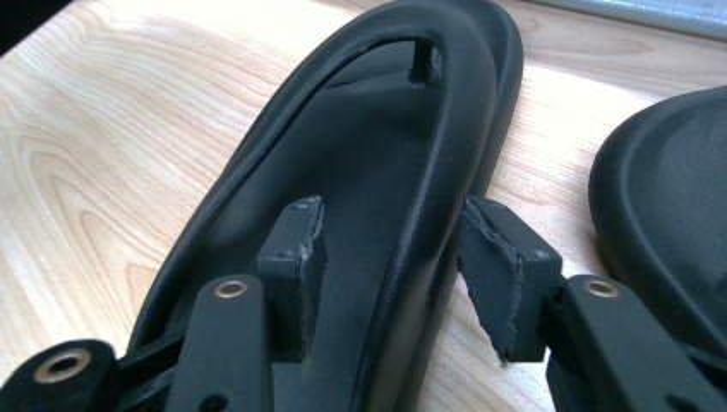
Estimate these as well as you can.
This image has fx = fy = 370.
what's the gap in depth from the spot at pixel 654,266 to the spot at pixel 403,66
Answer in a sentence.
The spot at pixel 403,66 is more remote from the camera than the spot at pixel 654,266 by 0.080 metres.
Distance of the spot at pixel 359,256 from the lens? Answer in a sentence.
The camera sees the spot at pixel 359,256 at a depth of 0.152 metres.
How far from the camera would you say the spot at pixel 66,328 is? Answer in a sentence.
The distance between the lens and the spot at pixel 66,328 is 0.178 metres.
